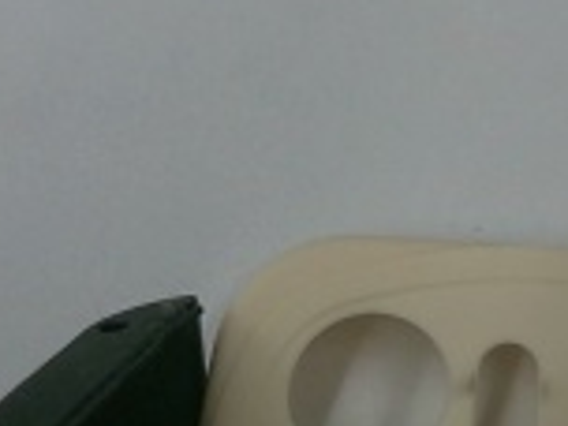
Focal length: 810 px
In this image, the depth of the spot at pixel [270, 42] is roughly 12.3 cm.
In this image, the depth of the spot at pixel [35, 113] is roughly 12.6 cm.
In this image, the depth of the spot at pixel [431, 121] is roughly 11.1 cm.
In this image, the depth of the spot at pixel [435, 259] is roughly 8.4 cm.
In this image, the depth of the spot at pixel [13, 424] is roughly 6.8 cm.
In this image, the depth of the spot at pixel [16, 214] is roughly 12.0 cm.
